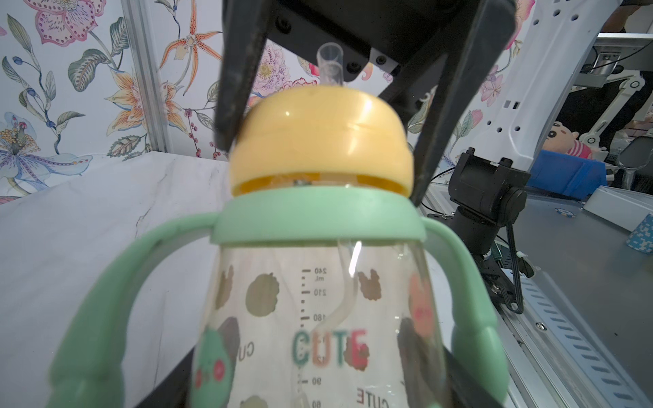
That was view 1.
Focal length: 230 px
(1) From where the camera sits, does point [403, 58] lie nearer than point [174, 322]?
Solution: Yep.
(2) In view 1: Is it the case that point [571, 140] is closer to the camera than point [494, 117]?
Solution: Nope.
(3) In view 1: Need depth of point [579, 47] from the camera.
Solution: 24.8 centimeters.
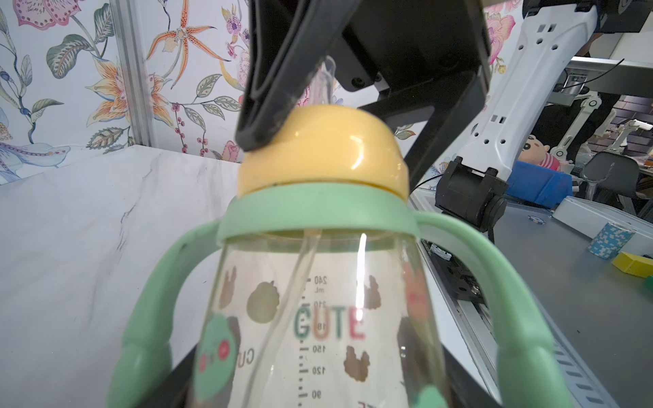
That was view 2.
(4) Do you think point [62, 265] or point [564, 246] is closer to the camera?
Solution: Point [62, 265].
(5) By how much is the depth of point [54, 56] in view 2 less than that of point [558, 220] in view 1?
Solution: 8.9 centimeters.
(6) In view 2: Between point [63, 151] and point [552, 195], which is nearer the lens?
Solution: Point [63, 151].
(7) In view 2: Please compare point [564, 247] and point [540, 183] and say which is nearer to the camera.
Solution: Point [564, 247].
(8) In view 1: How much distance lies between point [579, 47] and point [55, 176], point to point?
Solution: 86.5 centimeters.
